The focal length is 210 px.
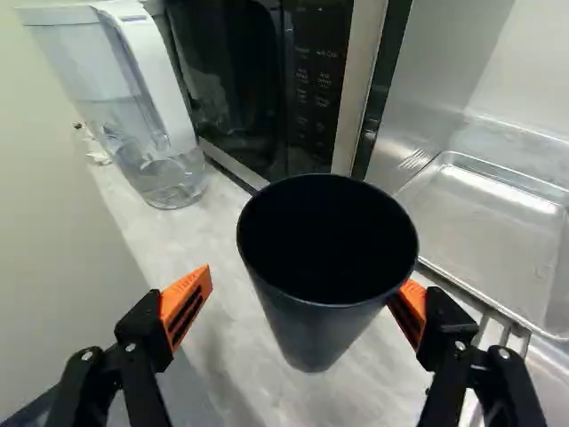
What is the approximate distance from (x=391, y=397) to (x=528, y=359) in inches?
5.95

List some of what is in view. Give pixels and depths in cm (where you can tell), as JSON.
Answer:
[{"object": "shallow metal tray", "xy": [493, 235], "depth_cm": 31.5}, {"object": "microwave", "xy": [259, 80]}]

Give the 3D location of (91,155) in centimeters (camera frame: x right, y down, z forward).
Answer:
(-42.7, -14.4, 44.4)

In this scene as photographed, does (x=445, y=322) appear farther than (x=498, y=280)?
No

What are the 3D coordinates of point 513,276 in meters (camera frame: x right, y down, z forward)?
(0.281, 0.068, 0.262)

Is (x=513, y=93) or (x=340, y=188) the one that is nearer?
(x=340, y=188)

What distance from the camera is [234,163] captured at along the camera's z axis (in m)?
0.364

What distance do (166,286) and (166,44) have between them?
28.9 centimetres

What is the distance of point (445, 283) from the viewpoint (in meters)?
0.262

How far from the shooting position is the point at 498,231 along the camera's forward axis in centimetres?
32.0

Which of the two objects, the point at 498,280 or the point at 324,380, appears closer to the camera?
the point at 324,380

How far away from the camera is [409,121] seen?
225 millimetres

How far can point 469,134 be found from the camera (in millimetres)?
429

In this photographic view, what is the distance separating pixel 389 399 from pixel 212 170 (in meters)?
0.458

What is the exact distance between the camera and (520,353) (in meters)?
0.207

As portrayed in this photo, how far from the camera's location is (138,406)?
0.265 feet

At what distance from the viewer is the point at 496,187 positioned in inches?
15.72

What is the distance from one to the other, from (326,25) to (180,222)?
0.321m
